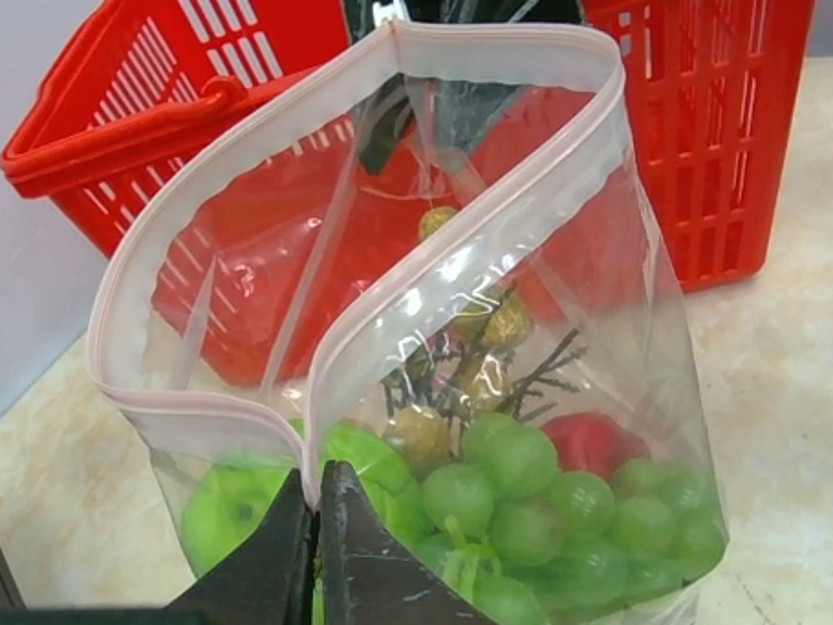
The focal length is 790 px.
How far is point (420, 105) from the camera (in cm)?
23.5
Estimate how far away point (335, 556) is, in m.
0.098
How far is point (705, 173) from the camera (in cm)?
43.0
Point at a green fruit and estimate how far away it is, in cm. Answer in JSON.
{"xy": [456, 492], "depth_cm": 17.8}
